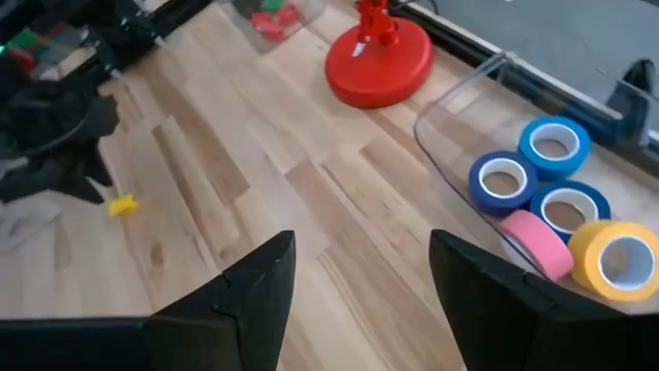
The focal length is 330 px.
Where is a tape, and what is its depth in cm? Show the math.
Pixel: (552, 128)
Edge pixels: (536, 120), (574, 170)
Apparent span = √((574 - 536)² + (170 - 120)²) = 63 px
Actual span ≈ 6.2 cm
Depth = focal length × actual span / apparent span = 330 × 6.2 / 63 = 32.5 cm
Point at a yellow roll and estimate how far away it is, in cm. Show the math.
Pixel: (632, 287)
Edge pixels: (613, 222), (613, 300)
Apparent span = 300 - 222 = 78 px
Actual span ≈ 6.0 cm
Depth = focal length × actual span / apparent span = 330 × 6.0 / 78 = 25.4 cm
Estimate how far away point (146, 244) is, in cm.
45.0
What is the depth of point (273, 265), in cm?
7.9
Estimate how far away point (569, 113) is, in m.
0.344
